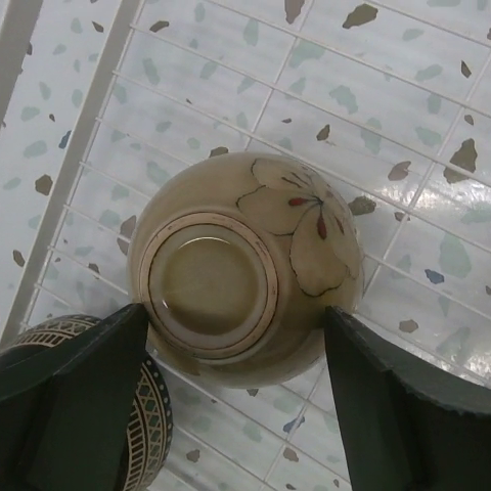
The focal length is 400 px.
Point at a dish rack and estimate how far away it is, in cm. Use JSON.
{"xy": [388, 94], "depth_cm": 22.2}
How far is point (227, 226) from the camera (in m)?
0.127
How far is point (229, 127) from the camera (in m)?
0.246
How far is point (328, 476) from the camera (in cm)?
24.4
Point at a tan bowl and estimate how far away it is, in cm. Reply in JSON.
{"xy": [244, 246], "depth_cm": 12.6}
